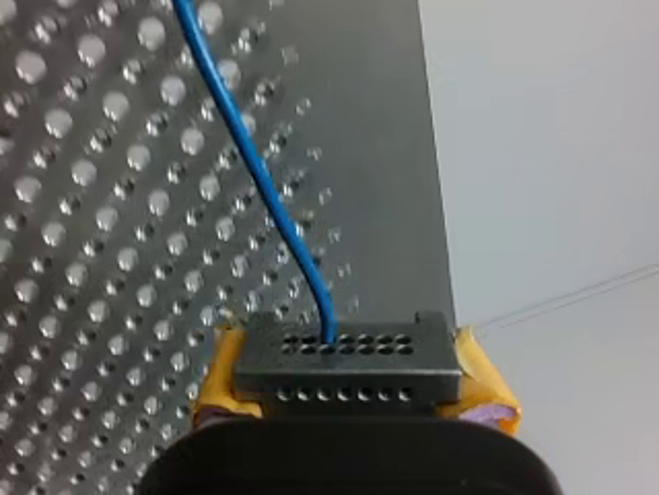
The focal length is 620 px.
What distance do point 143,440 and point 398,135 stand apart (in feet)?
0.620

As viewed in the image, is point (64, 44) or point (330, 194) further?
point (330, 194)

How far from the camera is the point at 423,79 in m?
0.239

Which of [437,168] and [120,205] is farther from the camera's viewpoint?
[437,168]

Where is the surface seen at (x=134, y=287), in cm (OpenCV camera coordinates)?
(-8.0, 1.7, 25.5)

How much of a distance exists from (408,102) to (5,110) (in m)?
0.142

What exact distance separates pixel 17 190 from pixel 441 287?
0.606 feet

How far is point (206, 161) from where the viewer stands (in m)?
0.235

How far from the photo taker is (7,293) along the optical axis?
0.243 meters

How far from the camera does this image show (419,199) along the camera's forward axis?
0.267 meters

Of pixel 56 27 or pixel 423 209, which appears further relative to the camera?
pixel 423 209

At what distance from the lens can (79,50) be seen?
20.5 centimetres

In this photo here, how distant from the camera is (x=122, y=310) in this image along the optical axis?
0.260m

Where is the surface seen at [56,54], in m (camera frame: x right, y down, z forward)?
(-0.088, -0.062, 0.204)

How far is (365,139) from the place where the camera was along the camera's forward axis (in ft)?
0.807

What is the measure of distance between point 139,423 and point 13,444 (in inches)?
2.15

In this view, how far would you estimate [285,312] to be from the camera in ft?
0.924

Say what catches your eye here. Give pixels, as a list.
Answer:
- blue cable (258, 174)
- black connector (351, 380)
